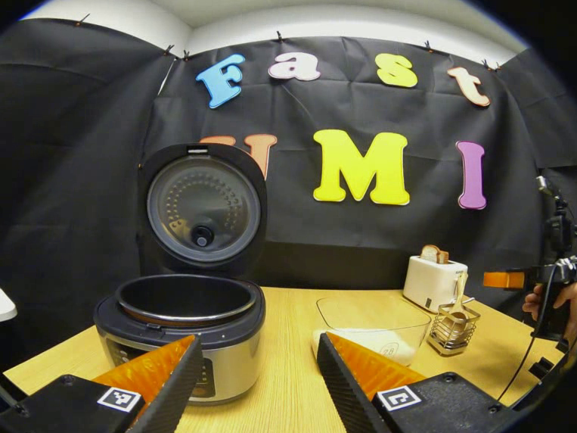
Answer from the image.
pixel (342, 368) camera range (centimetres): 9
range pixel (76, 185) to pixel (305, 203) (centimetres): 87
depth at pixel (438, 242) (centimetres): 73
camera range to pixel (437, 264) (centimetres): 59
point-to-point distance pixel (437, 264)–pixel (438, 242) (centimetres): 19
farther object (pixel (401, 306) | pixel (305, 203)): pixel (305, 203)
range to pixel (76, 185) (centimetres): 63
